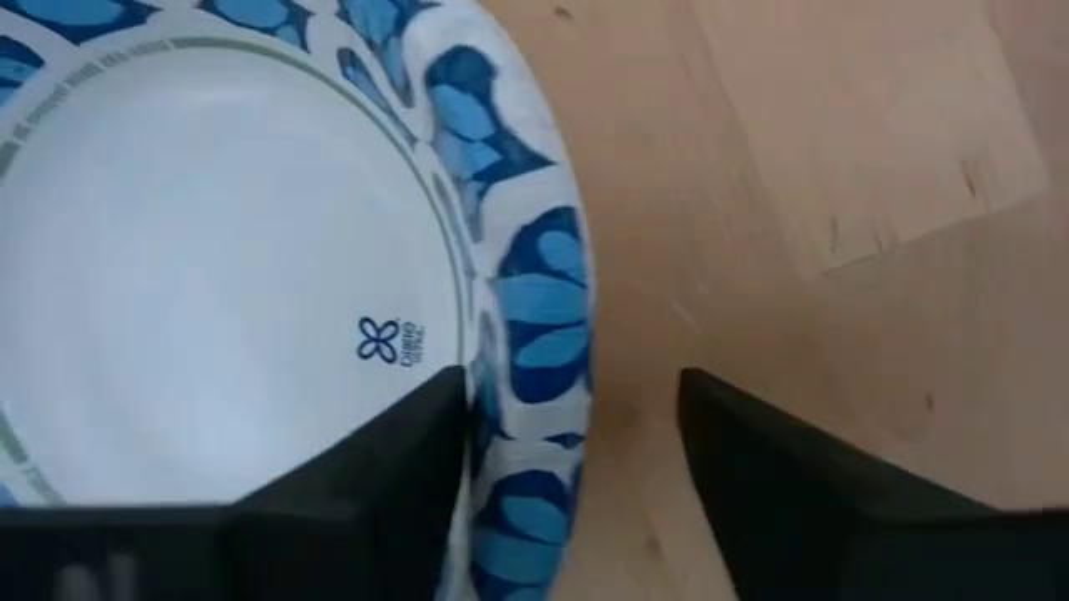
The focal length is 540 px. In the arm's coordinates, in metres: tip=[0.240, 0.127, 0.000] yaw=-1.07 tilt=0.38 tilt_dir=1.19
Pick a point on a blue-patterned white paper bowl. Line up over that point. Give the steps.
Blue-patterned white paper bowl: at (291, 214)
Where the gripper would land: (583, 390)
Offset right in the picture ≈ -0.068 m
Offset up in the picture ≈ 0.036 m
Picture right, in the arm's axes = (cos(yaw), sin(yaw)) = (cos(-1.07), sin(-1.07)) = (0.480, -0.877)
Picture up, in the arm's axes = (-sin(yaw), cos(yaw)) = (0.877, 0.480)
Move = offset right × picture right + offset up × picture up = -0.068 × (0.480, -0.877) + 0.036 × (0.877, 0.480) = (-0.001, 0.077) m
Target = tip + move = (0.240, 0.127) + (-0.001, 0.077) = (0.239, 0.204) m
Length of the move = √((-0.001)² + 0.077²) = 0.077 m
Already lined up (within 0.02 m)? 0.077 ≥ 0.02, so no
